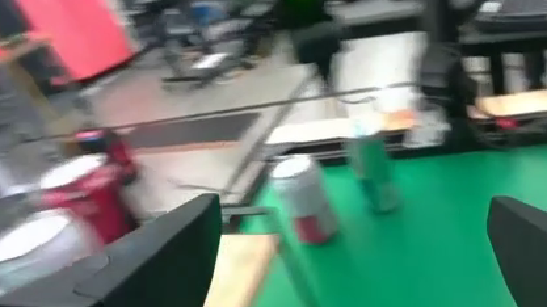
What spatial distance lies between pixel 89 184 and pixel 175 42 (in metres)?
4.453

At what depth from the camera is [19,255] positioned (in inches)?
12.36

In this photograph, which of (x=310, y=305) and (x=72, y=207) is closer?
(x=72, y=207)

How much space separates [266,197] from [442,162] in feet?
0.997

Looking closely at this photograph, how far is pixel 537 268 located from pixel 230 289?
332mm

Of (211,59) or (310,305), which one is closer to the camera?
(310,305)

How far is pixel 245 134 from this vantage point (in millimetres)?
3038

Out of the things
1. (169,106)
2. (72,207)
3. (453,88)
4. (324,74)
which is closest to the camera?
(72,207)

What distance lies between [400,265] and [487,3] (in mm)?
731

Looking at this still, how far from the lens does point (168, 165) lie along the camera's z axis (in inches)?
119.53

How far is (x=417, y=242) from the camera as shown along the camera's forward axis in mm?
542

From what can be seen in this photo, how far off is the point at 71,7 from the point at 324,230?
5.141 meters

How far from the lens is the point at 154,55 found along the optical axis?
5579mm

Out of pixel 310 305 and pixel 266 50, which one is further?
pixel 266 50

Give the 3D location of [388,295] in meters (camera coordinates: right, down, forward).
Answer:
(0.135, 0.166, 0.489)

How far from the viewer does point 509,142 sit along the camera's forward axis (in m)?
0.629

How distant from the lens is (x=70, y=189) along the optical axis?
39.7 centimetres

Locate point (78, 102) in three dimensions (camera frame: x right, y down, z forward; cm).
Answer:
(-195.6, -51.5, 447.9)

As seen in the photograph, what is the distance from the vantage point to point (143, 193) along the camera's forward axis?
2.819 metres

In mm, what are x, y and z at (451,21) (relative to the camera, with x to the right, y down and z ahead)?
(262, -194, 593)

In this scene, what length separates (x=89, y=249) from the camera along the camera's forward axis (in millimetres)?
346

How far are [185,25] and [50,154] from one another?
1.782 meters

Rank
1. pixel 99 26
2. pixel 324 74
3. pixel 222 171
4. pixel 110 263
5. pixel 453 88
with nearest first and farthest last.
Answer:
1. pixel 110 263
2. pixel 324 74
3. pixel 453 88
4. pixel 222 171
5. pixel 99 26
